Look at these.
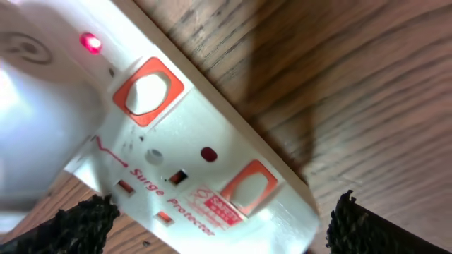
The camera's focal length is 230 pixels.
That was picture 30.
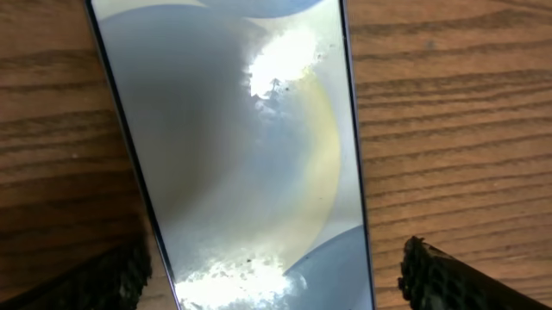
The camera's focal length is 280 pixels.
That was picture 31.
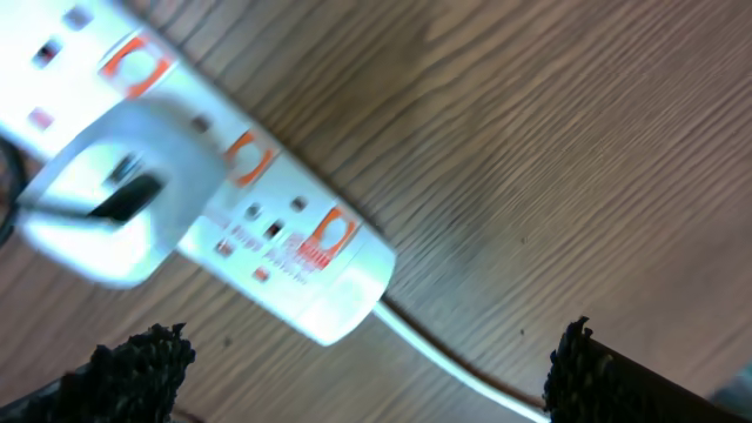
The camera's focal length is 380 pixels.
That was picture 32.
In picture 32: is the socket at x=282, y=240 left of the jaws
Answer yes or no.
yes
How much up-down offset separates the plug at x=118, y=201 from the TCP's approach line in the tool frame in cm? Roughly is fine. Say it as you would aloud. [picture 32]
up two centimetres
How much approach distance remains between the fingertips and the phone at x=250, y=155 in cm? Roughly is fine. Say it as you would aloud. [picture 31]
two centimetres
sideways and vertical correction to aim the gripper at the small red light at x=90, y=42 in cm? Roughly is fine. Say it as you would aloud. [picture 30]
left four centimetres and up seven centimetres
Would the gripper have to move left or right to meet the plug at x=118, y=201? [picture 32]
left
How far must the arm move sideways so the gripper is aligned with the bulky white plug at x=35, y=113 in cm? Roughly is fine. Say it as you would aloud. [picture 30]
left four centimetres
